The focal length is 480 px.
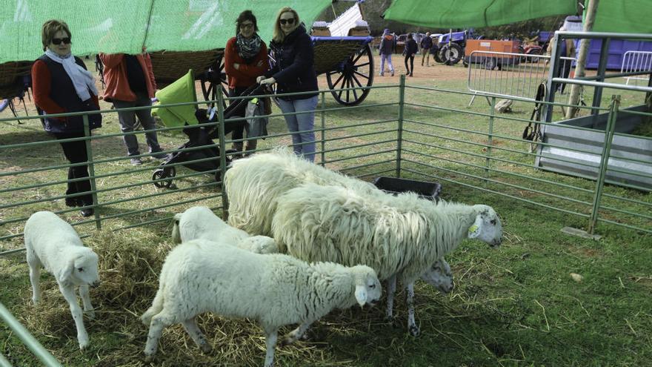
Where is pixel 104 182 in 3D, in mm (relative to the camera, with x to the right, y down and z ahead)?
(-2860, -19, 6223)

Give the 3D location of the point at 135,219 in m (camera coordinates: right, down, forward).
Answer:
(-1.97, 0.37, 5.00)

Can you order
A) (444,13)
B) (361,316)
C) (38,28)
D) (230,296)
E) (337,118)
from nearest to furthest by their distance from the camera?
(230,296), (361,316), (38,28), (444,13), (337,118)

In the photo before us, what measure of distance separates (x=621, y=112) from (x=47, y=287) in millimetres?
7776

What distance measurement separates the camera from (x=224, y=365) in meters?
2.87

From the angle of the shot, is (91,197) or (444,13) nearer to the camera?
(91,197)

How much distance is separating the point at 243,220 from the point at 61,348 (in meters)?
1.58

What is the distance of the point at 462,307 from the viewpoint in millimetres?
3605

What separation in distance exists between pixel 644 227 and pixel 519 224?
1250 mm

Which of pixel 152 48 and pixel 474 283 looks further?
pixel 152 48

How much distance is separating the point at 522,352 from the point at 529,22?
127ft

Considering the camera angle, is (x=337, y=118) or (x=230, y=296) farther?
(x=337, y=118)

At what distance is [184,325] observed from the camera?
2.95 meters

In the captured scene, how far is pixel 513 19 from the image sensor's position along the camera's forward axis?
696 centimetres

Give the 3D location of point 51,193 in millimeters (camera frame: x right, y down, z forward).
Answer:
(-3252, 123, 5719)

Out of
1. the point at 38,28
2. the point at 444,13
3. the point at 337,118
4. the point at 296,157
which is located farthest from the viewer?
the point at 337,118

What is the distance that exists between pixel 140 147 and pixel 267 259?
5968 mm

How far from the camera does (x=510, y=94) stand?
41.8 feet

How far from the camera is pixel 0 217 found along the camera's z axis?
492cm

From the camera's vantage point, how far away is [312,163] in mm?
4230

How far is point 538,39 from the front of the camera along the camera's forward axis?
31.4 metres

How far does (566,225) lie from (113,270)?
14.2 feet

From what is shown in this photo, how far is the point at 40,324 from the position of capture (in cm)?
318
